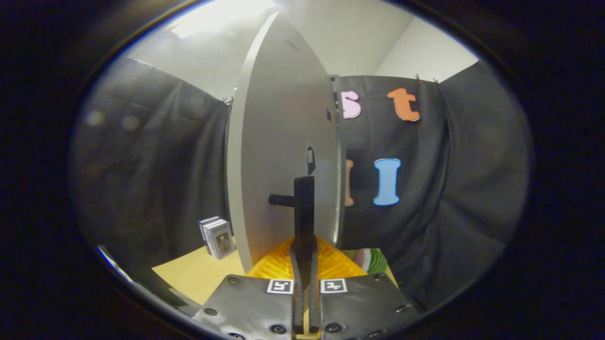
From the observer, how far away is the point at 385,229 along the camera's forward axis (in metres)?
0.909

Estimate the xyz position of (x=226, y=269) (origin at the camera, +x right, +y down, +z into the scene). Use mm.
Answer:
(-415, 555, 580)

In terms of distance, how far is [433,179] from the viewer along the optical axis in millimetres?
777

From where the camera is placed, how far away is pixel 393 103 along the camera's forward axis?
2.631 ft

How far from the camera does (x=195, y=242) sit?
0.756 m

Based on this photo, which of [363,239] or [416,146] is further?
[363,239]

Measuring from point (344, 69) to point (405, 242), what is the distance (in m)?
2.424

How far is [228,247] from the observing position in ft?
2.401

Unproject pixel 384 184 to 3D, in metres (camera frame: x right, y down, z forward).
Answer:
(0.487, 0.062, 0.884)

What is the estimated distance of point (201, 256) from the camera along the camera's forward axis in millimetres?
629

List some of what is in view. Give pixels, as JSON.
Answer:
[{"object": "cabinet door", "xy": [279, 141]}, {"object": "dark handle", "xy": [304, 208]}, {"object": "bench", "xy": [198, 276]}]

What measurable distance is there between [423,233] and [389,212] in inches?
15.09

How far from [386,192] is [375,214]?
7.18 inches

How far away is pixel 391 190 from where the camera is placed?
0.873m

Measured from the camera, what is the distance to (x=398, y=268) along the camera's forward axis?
3.009 ft

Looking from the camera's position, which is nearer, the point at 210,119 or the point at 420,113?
the point at 420,113

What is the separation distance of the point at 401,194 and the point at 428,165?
0.946 feet
